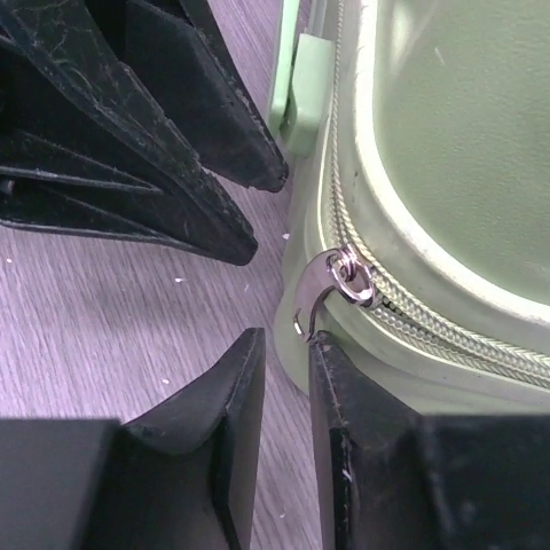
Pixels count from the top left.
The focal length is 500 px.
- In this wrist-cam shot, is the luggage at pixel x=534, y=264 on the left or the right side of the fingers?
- right
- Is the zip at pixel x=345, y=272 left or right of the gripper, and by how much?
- 0.014 m right
